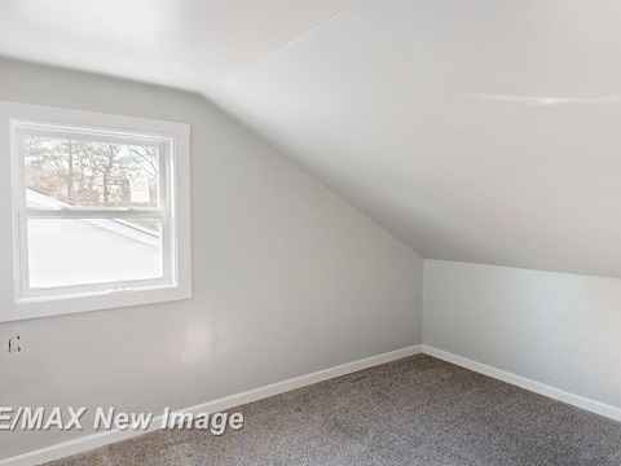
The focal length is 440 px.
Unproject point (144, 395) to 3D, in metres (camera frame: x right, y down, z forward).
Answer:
(-1.04, 1.02, 2.90)

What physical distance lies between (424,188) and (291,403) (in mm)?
1822

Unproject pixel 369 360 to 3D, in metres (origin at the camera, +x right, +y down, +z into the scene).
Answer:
(0.54, 1.16, 3.98)

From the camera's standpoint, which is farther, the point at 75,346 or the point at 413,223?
the point at 413,223

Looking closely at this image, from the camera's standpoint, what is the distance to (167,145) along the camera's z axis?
2.96 metres

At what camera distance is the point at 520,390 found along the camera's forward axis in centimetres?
334

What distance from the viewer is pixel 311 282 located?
360 cm

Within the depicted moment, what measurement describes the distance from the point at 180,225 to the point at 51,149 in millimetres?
818

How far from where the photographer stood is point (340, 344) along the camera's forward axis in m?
3.81

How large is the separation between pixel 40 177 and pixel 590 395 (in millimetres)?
3833

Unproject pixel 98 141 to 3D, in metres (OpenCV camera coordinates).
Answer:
(-1.26, -0.55, 2.78)

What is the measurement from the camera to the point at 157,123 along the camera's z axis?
2841 mm

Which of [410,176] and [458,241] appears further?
[458,241]

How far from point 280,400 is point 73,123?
2266mm

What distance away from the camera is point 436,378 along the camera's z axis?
3629 millimetres

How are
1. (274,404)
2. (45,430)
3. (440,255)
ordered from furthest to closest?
1. (440,255)
2. (274,404)
3. (45,430)

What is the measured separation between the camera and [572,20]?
1.27 m

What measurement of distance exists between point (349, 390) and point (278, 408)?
60cm

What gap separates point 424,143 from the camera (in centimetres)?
229

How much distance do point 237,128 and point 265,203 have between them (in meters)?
0.57

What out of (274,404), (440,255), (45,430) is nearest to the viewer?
(45,430)

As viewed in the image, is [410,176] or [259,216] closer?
[410,176]

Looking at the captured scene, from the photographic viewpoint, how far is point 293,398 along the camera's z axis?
3348 millimetres
